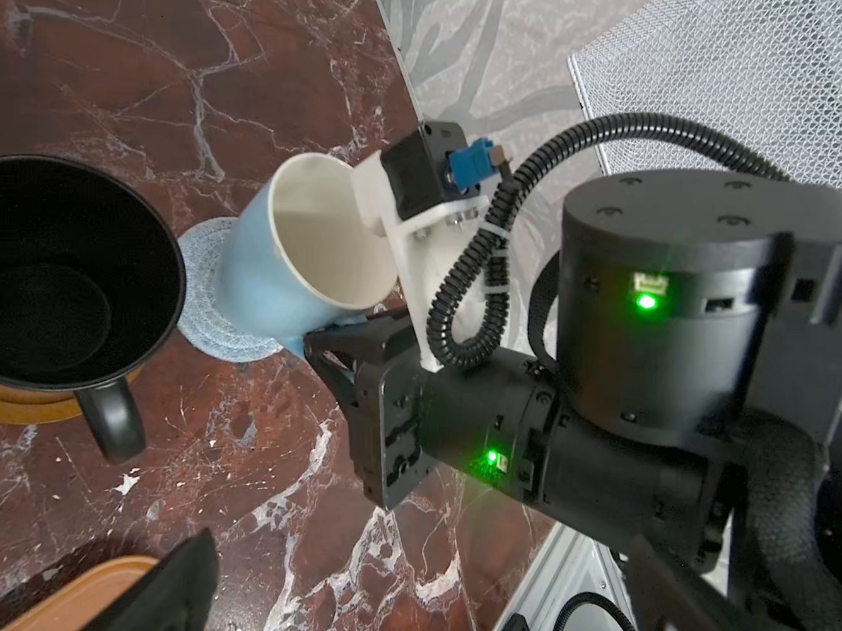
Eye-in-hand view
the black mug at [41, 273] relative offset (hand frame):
left by 0.21 metres, up by 0.00 metres and forward by 0.17 metres
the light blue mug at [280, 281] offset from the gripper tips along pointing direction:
0.14 metres
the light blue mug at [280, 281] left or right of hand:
left
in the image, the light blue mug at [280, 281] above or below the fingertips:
above
